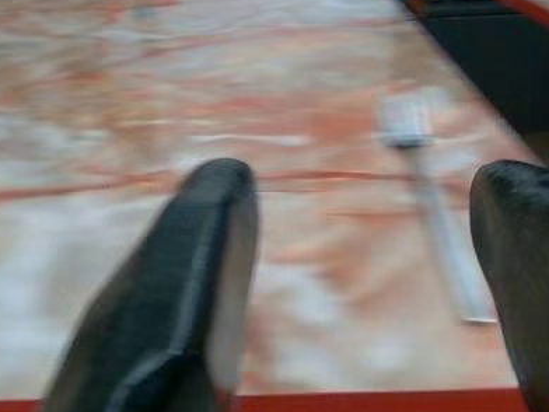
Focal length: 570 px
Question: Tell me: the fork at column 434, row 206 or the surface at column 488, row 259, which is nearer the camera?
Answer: Depth-wise, of the fork at column 434, row 206 and the surface at column 488, row 259, the nearer is the surface at column 488, row 259.

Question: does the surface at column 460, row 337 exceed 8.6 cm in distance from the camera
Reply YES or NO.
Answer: YES.

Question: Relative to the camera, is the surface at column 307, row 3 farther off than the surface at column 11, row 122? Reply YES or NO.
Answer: YES.

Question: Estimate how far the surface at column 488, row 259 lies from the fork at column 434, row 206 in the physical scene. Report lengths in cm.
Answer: The fork at column 434, row 206 and the surface at column 488, row 259 sit about 20.7 cm from each other.

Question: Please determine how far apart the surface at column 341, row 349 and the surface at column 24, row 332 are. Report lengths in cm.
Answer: The real-world distance between the surface at column 341, row 349 and the surface at column 24, row 332 is approximately 12.5 cm.

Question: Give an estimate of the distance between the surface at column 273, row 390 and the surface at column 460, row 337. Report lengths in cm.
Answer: The estimated distance from the surface at column 460, row 337 to the surface at column 273, row 390 is 7.3 cm.

